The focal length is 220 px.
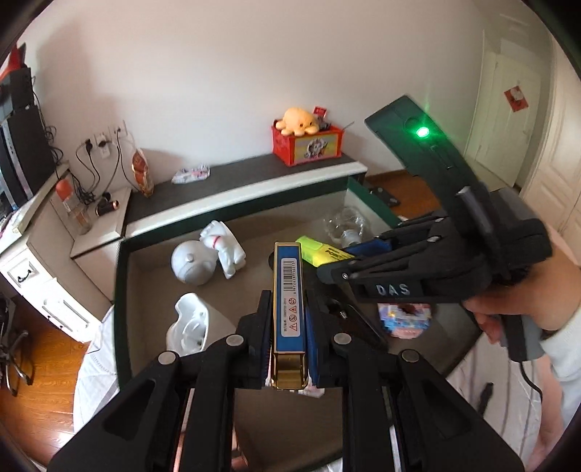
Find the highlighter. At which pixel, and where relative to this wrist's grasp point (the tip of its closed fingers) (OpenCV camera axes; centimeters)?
(320,251), offset (3.4, -2.3, 8.3)

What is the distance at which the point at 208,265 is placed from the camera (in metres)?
0.197

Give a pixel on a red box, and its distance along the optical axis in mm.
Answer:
(307,145), 1030 mm

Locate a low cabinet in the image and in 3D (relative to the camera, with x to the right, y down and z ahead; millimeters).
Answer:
(236, 178), at (-226, -280, 994)

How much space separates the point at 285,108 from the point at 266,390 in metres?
1.229

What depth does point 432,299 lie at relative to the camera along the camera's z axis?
0.090 m

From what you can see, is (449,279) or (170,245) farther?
(170,245)

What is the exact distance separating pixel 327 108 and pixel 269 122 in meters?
0.378

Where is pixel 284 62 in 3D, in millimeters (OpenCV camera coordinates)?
(-5, -898, 876)

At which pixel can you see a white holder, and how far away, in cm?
(189, 323), 14.1 cm

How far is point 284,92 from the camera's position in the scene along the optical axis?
99.7 centimetres

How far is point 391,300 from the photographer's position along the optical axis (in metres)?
0.108

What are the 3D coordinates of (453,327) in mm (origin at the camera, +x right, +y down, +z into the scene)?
(171, 90, 166)

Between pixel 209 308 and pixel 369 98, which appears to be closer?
pixel 209 308

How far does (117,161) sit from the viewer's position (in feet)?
2.660

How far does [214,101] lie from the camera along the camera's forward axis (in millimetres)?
884

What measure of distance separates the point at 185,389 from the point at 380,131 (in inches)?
5.43

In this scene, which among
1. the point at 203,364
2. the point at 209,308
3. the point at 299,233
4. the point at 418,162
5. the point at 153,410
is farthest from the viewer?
the point at 299,233

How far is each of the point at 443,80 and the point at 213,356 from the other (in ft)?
8.012

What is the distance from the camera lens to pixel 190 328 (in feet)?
0.461

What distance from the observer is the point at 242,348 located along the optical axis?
0.075 m
